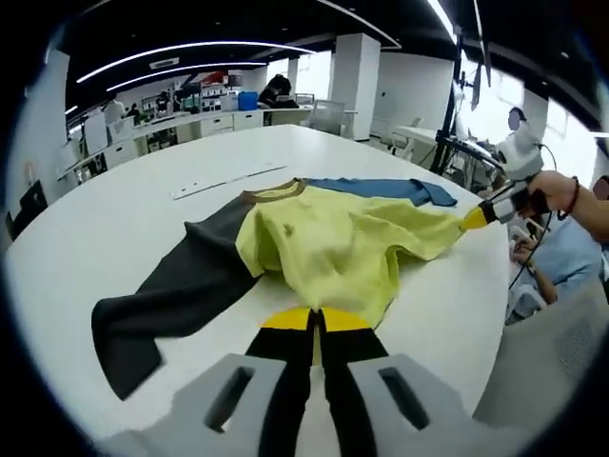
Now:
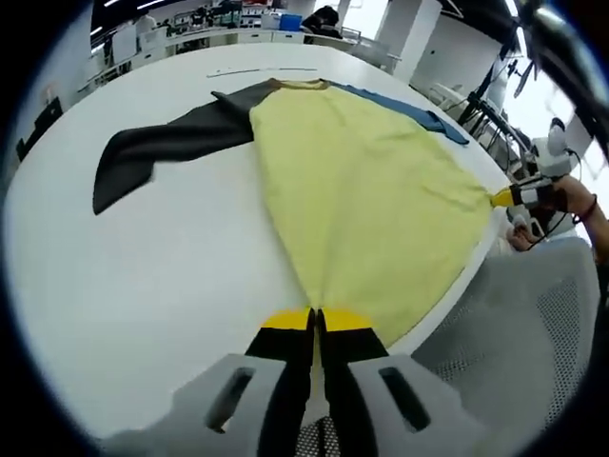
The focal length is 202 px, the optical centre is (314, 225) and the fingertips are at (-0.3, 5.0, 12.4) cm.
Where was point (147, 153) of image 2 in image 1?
[141, 330]
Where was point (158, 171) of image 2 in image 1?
[164, 353]
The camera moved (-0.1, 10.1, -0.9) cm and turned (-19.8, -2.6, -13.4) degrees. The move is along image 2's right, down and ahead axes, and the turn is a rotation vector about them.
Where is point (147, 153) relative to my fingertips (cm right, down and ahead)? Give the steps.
In image 1: (141, 330)
Lens distortion: too large to triangulate
Depth ≈ 15.8 cm
Right of the camera ≈ -18.7 cm
Down from the camera ≈ -8.0 cm
Offset = (right, down, depth) - fingertips = (-18.7, -8.0, 15.8) - (-0.3, 5.0, 12.4) = (-18.4, -13.0, 3.4) cm
Between the fingers? no
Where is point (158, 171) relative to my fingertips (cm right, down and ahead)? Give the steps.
In image 1: (164, 353)
Lens distortion: too large to triangulate
Depth ≈ 15.6 cm
Right of the camera ≈ -16.0 cm
Down from the camera ≈ -5.5 cm
Offset = (right, down, depth) - fingertips = (-16.0, -5.5, 15.6) - (-0.3, 5.0, 12.4) = (-15.7, -10.5, 3.2) cm
Between the fingers? no
